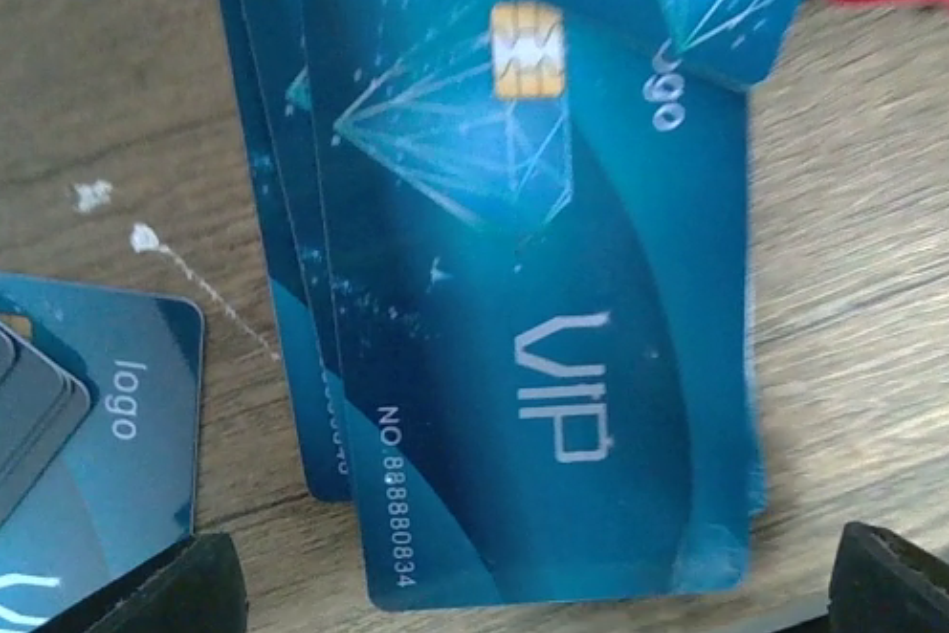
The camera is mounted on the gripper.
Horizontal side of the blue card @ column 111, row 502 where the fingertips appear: right
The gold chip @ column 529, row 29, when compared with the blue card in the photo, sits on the right.
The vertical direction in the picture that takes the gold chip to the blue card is down.
